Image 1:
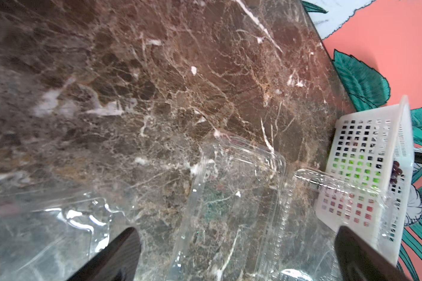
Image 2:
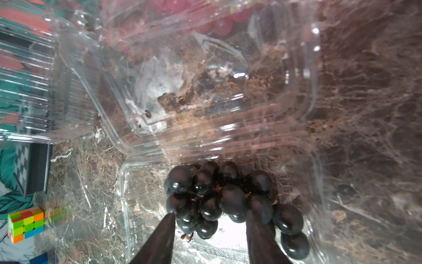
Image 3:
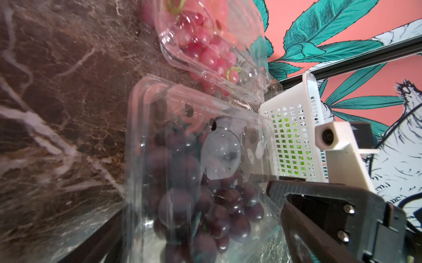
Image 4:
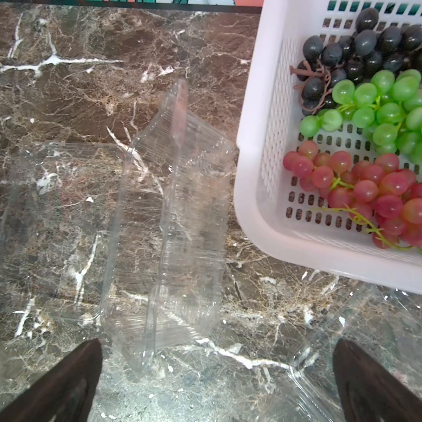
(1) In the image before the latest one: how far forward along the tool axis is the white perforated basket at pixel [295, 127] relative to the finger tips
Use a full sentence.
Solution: The axial distance from the jaws to the white perforated basket at pixel [295, 127] is 18.9 cm.
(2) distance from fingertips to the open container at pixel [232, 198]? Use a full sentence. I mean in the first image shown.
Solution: The open container at pixel [232, 198] lies roughly 13.0 cm from the fingertips.
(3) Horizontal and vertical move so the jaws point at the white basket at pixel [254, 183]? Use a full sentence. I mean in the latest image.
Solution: For the TCP to aim directly at the white basket at pixel [254, 183], the required in-plane correction is 2.4 cm to the right and 3.9 cm up.
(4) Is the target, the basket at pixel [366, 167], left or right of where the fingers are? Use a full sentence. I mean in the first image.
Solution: Compared with the jaws, the basket at pixel [366, 167] is off to the right.
